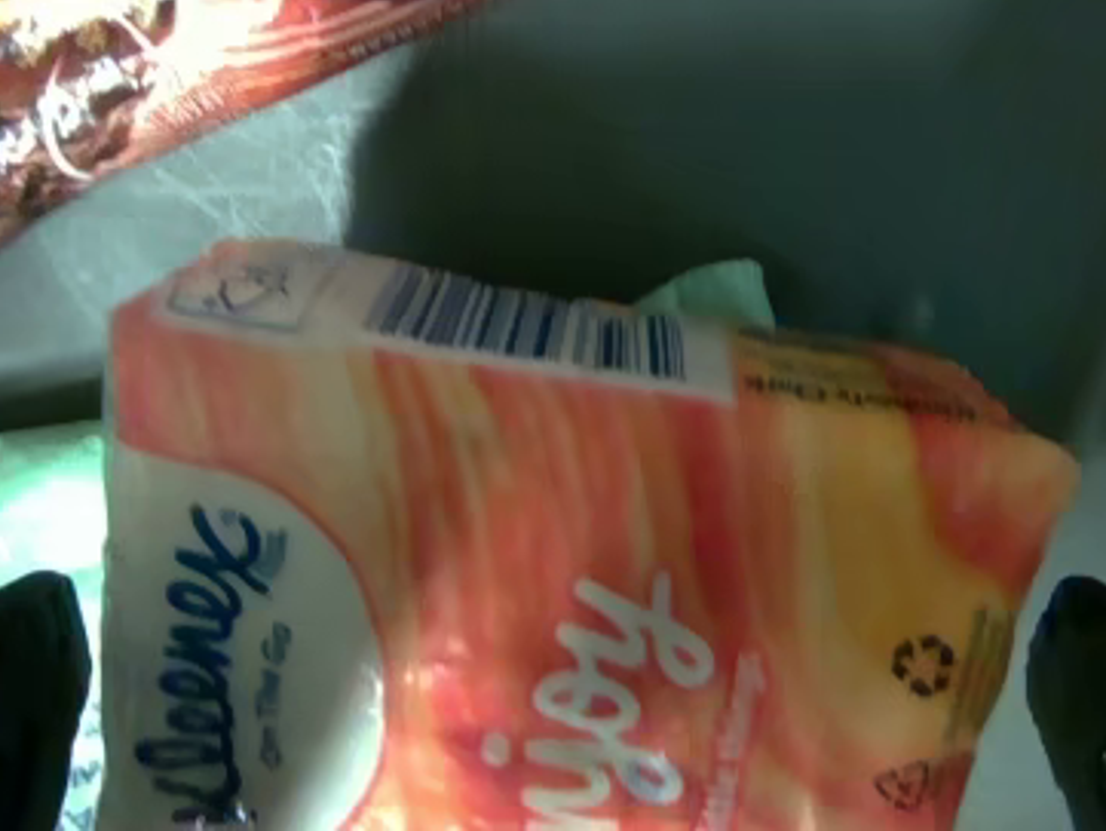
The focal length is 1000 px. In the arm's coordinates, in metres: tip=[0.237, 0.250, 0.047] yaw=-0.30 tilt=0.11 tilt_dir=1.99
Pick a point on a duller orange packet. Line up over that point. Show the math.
Duller orange packet: pixel (574, 565)
Going straight down, the gripper lands at: (540, 632)
Offset right in the image ≈ 0.004 m
Offset up in the image ≈ 0.020 m
Image right, in the arm's axes = (cos(yaw), sin(yaw)) = (cos(-0.30), sin(-0.30)) = (0.955, -0.296)
Image up, in the arm's axes = (-sin(yaw), cos(yaw)) = (0.296, 0.955)
Move = offset right × image right + offset up × image up = 0.004 × (0.955, -0.296) + 0.020 × (0.296, 0.955) = (0.010, 0.018) m
New position = tip + move = (0.237, 0.250) + (0.010, 0.018) = (0.247, 0.268) m
Distance to move = √(0.010² + 0.018²) = 0.021 m
Lined up before the move (within 0.02 m)? 0.021 ≥ 0.02, so no
